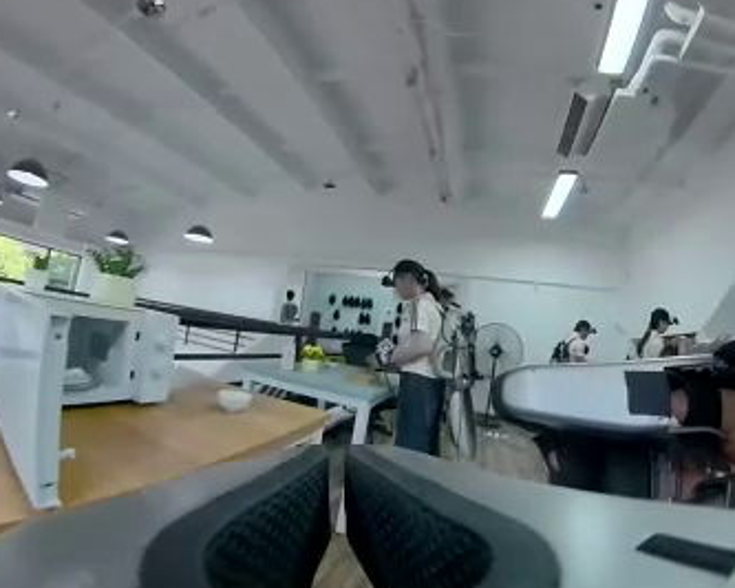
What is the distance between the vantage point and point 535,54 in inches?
90.15

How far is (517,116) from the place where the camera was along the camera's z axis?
3127 mm

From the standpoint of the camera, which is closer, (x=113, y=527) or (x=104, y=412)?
(x=113, y=527)

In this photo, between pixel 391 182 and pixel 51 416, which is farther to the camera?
pixel 391 182

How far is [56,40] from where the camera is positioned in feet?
6.640

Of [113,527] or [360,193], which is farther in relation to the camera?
[360,193]

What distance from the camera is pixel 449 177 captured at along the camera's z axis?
4.532m

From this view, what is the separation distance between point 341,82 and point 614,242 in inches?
179.98

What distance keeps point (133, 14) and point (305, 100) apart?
2024 mm

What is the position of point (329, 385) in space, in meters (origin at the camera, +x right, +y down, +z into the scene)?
(-0.192, 0.486, 1.722)

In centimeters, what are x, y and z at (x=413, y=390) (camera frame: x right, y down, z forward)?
(27.1, 55.3, 189.3)

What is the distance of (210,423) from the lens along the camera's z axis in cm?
75.3

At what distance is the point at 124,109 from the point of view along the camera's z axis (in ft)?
10.723

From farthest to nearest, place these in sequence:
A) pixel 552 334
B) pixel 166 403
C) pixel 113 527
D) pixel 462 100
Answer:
pixel 552 334 > pixel 462 100 > pixel 166 403 > pixel 113 527

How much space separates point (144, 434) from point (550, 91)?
147.07 inches

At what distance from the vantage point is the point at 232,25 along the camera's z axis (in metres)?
2.357

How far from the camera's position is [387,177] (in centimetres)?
516.8

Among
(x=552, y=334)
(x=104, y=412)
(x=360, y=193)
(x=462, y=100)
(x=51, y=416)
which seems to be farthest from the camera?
(x=360, y=193)

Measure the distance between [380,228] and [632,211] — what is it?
3.897 metres

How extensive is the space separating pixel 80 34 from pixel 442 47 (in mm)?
3520

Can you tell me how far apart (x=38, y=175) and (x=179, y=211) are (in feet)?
10.914

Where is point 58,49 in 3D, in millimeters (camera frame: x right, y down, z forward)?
(-3200, -2606, 2136)

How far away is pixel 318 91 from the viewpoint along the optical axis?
3236 mm
